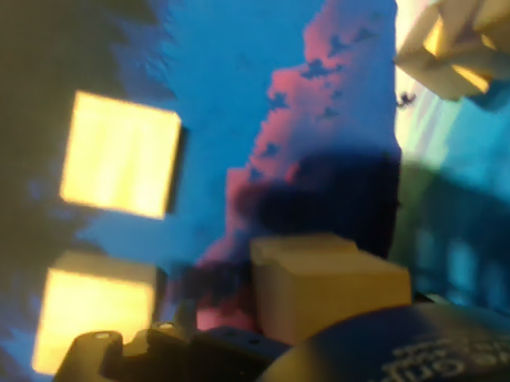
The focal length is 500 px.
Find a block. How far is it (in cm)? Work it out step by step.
Location: (124, 133)
Endpoints: (110, 209), (130, 103)
Apparent span = sqrt((130 - 110)**2 + (209 - 103)**2) = 108 px
True span ~ 6.2 cm
Depth = focal length * true span / apparent span = 500 * 6.2 / 108 = 28.7 cm
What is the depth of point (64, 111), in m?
0.340
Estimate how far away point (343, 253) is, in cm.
29.1
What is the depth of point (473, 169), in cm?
37.7
